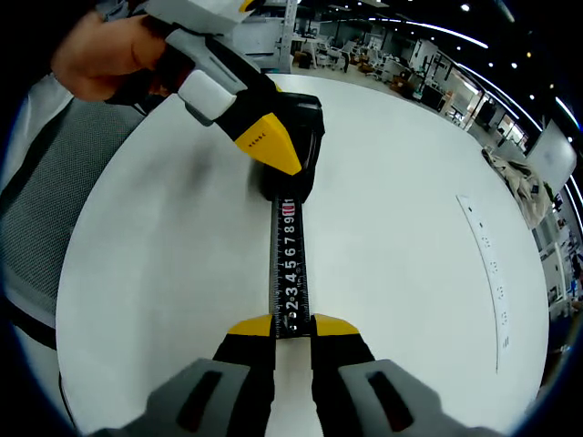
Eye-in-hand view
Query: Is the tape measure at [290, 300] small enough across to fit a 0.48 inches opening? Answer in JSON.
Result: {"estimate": false}
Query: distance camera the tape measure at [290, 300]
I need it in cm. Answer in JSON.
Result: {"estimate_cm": 11.5}
